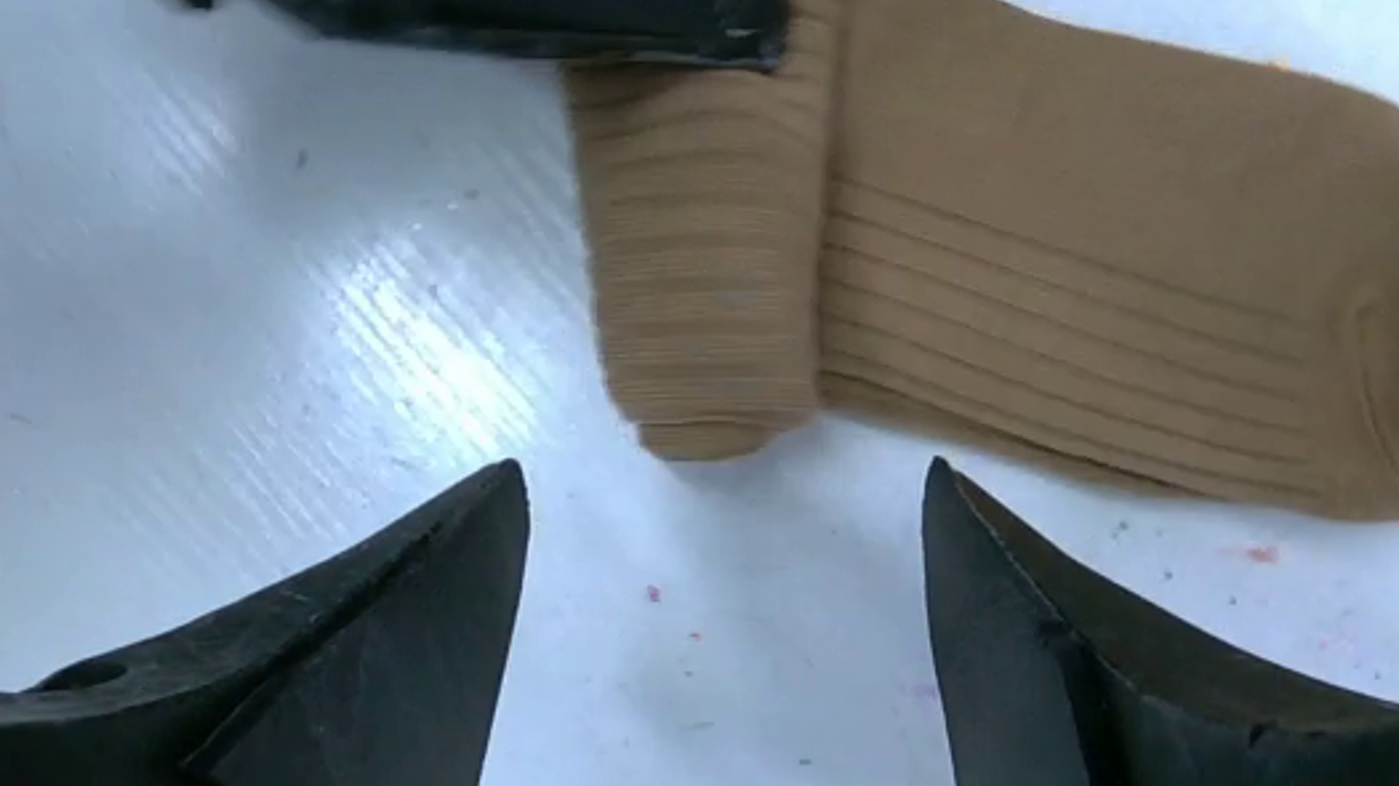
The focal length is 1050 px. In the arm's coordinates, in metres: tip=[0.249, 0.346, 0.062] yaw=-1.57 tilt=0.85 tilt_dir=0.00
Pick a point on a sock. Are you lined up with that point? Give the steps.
Sock: pixel (1117, 257)
Spot straight below the gripper: (730, 464)
Error right in the picture ≈ 0.070 m
Error up in the picture ≈ 0.037 m
Picture right, in the arm's axes = (cos(yaw), sin(yaw)) = (cos(-1.57), sin(-1.57)) = (0.001, -1.000)
Picture up, in the arm's axes = (-sin(yaw), cos(yaw)) = (1.000, 0.001)
Move = error right × picture right + error up × picture up = 0.070 × (0.001, -1.000) + 0.037 × (1.000, 0.001) = (0.037, -0.070) m
Target = tip + move = (0.249, 0.346) + (0.037, -0.070) = (0.286, 0.276) m
Length of the move = √(0.037² + (-0.070)²) = 0.079 m
Lined up (within 0.02 m)? 0.079 ≥ 0.02, so no
